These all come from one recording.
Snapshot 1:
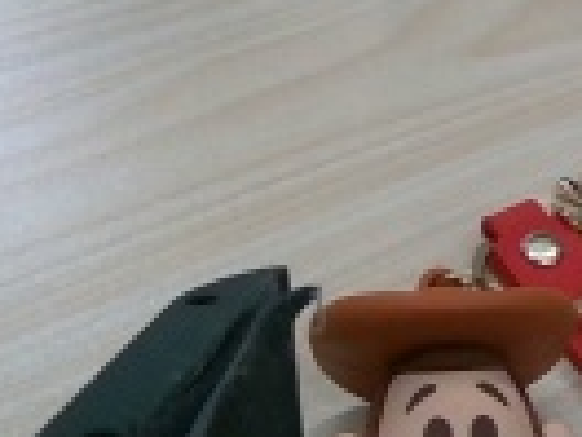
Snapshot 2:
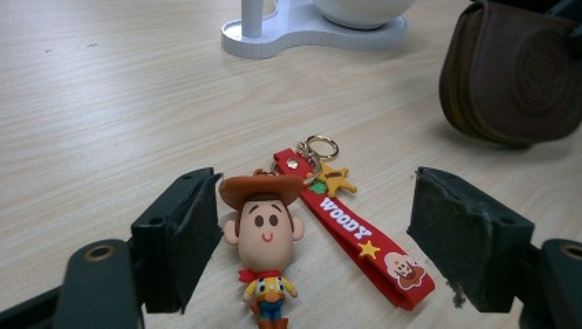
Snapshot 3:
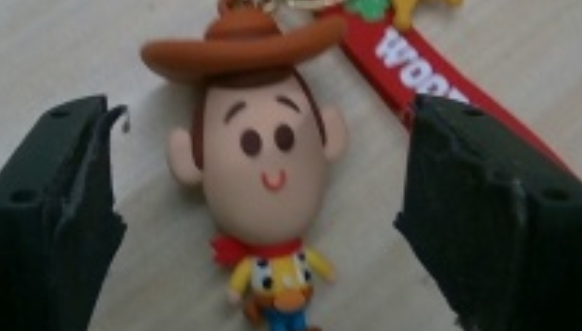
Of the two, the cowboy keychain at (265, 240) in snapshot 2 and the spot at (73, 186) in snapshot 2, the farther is the spot at (73, 186) in snapshot 2.
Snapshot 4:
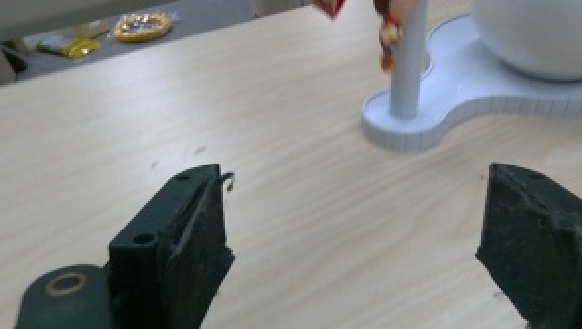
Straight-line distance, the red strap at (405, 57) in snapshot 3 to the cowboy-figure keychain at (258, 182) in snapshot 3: 5.0 cm.
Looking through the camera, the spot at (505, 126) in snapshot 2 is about 20.2 cm away.
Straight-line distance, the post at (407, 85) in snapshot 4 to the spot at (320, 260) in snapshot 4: 12.6 cm.
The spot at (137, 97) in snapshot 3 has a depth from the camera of 13.4 cm.
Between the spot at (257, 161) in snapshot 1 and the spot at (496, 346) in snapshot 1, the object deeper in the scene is the spot at (257, 161) in snapshot 1.
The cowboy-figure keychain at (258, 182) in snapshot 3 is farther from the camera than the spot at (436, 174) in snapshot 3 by 2.0 cm.
